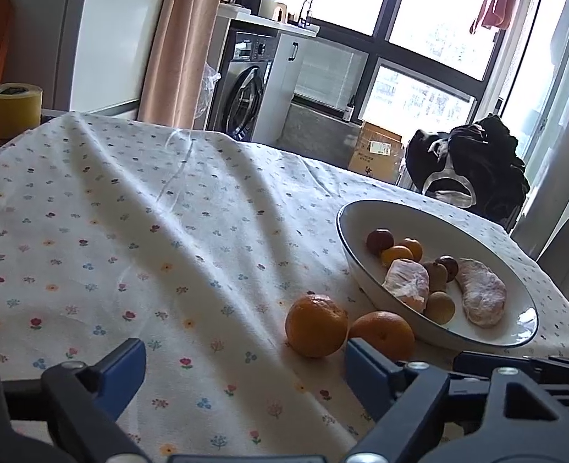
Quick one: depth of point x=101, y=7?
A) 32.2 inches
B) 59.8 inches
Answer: A)
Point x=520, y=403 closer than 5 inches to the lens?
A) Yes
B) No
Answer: A)
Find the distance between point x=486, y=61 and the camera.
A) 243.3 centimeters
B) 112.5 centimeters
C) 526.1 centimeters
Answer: A)
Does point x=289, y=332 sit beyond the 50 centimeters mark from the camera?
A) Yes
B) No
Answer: B)
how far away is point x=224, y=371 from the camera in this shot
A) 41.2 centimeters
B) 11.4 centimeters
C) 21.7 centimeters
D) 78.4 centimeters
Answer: C)
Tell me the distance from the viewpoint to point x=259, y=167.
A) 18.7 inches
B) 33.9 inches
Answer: A)
